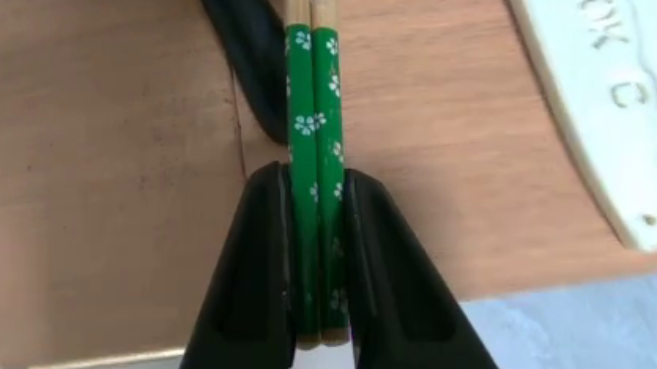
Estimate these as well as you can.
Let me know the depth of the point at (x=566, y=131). 16.0 centimeters.
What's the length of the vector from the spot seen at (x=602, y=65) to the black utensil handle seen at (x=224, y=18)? 11.1 centimeters.
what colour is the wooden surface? it's a light brown colour.
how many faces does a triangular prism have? five faces
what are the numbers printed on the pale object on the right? the marks you can see on it are letters, not numbers.
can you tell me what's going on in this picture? a black gripper is holding a pair of green sticks with white flowers, which look like chopsticks, above a wooden surface with a black rounded object and a pale lettered object nearby.
